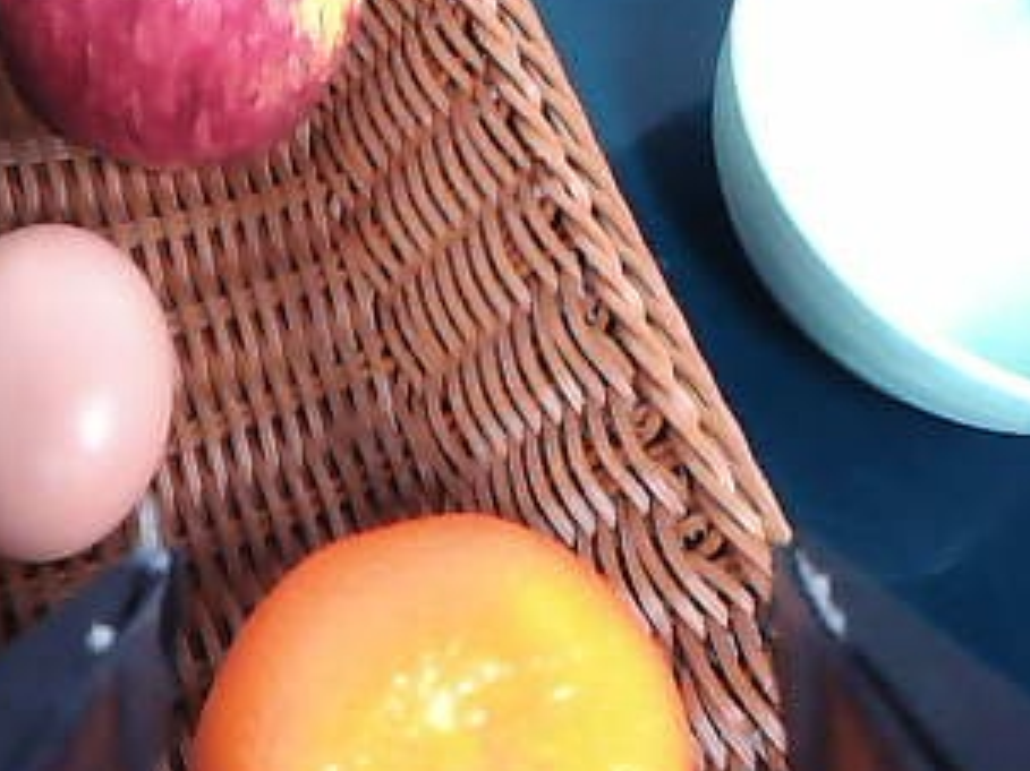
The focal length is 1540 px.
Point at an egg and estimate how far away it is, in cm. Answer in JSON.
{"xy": [42, 375], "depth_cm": 25.4}
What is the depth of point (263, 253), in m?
0.322
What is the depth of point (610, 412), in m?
0.279
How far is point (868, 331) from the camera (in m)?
0.305
